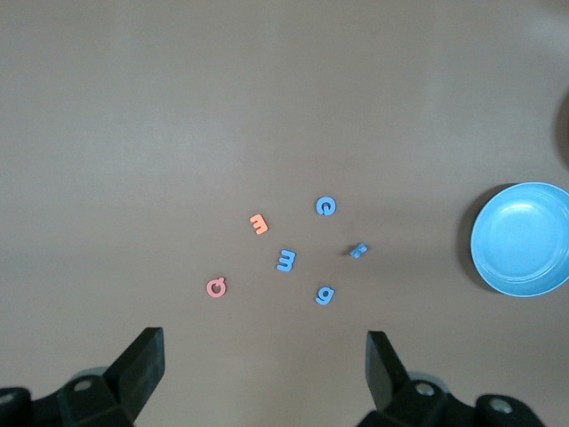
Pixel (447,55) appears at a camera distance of 22 inches.
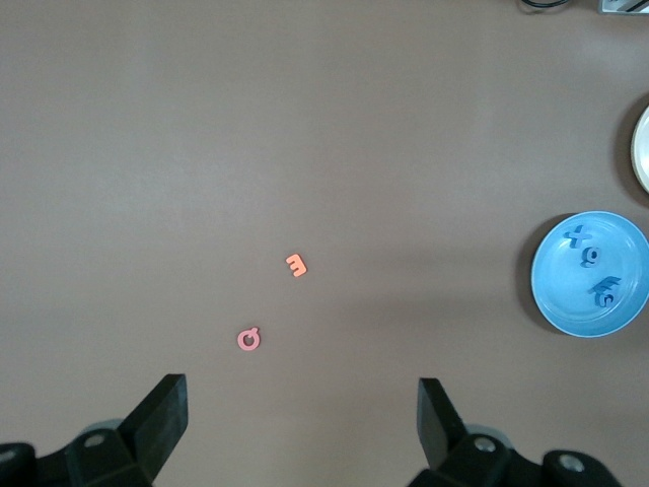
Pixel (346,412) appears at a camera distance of 25 inches.
